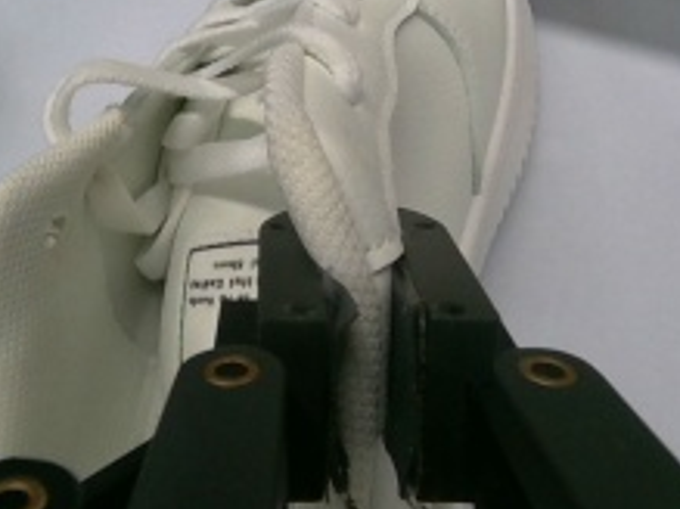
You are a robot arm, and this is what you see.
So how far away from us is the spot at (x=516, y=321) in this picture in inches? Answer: 7.3 inches
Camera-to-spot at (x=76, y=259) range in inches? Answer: 4.5 inches
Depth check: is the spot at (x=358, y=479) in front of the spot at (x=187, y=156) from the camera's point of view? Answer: yep
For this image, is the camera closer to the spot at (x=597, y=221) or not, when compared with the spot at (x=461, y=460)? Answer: nope
